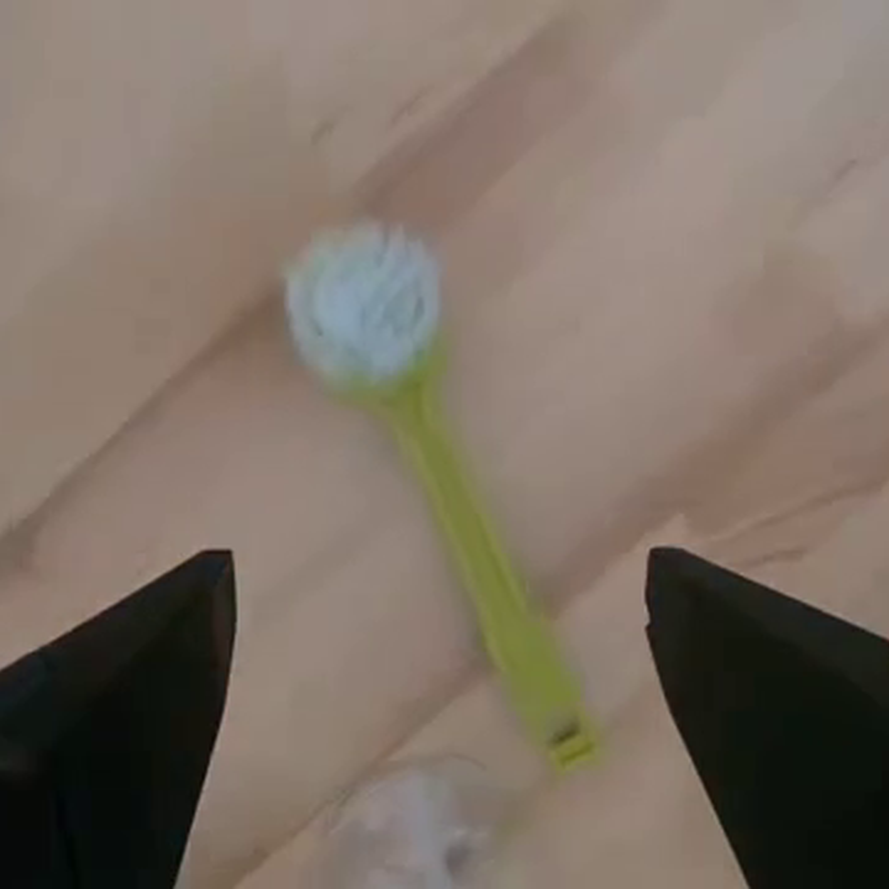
| the yellow-green brush vertical offset from gripper line, end-effector frame | Up by 1 in. |
| camera range to the yellow-green brush | 8 in. |
| the yellow-green brush left or right of hand | Left. |
